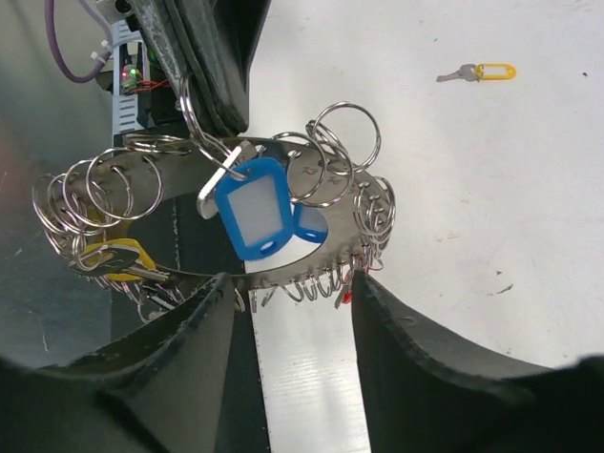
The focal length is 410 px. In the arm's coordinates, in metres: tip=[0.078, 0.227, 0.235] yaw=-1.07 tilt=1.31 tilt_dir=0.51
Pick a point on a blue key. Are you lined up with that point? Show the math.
Blue key: at (251, 199)
Spot straight below the gripper: (305, 362)
Error right in the image ~ -0.010 m
Error up in the image ~ 0.012 m
Image right, in the arm's axes = (cos(yaw), sin(yaw)) = (cos(-1.07), sin(-1.07)) = (0.480, -0.877)
Image up, in the arm's axes = (-sin(yaw), cos(yaw)) = (0.877, 0.480)
Move = error right * image right + error up * image up = -0.010 * (0.480, -0.877) + 0.012 * (0.877, 0.480) = (0.006, 0.015) m
Target = tip + move = (0.078, 0.227) + (0.006, 0.015) = (0.084, 0.242) m
Distance to move = sqrt(0.006**2 + 0.015**2) = 0.016 m
Lined up (within 0.02 m)? 0.016 < 0.02, so yes
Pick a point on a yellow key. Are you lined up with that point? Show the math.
Yellow key: at (487, 71)
Spot straight below the gripper: (305, 362)
Error right in the image ~ 0.213 m
Error up in the image ~ 0.323 m
Image right, in the arm's axes = (cos(yaw), sin(yaw)) = (cos(-1.07), sin(-1.07)) = (0.480, -0.877)
Image up, in the arm's axes = (-sin(yaw), cos(yaw)) = (0.877, 0.480)
Move = error right * image right + error up * image up = 0.213 * (0.480, -0.877) + 0.323 * (0.877, 0.480) = (0.386, -0.032) m
Target = tip + move = (0.078, 0.227) + (0.386, -0.032) = (0.464, 0.195) m
Distance to move = sqrt(0.386**2 + (-0.032)**2) = 0.387 m
Lined up (within 0.02 m)? 0.387 >= 0.02, so no
